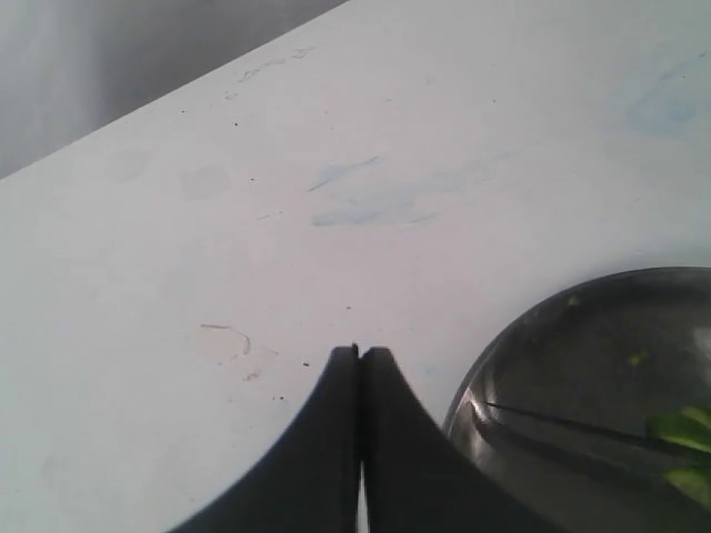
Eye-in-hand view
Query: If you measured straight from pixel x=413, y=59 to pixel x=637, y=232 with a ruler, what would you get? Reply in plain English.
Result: 22.3 centimeters or so.
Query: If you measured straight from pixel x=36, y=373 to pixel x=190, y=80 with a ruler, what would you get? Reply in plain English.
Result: 32.0 centimeters or so.
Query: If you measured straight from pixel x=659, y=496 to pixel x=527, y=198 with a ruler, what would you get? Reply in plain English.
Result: 17.3 centimeters or so.
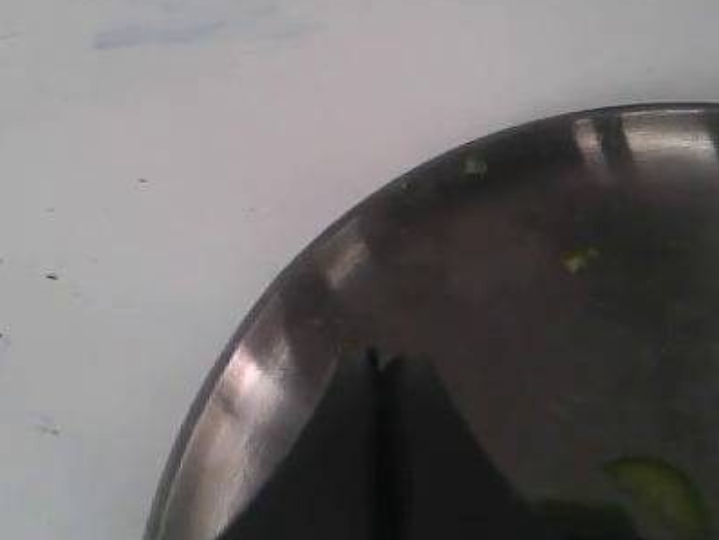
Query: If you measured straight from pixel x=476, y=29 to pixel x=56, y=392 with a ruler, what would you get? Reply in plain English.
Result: 17.4 centimeters or so.
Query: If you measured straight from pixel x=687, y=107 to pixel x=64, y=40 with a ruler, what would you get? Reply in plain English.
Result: 20.7 centimeters or so.
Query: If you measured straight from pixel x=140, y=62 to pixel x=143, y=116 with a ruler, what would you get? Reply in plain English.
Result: 2.7 centimeters or so.
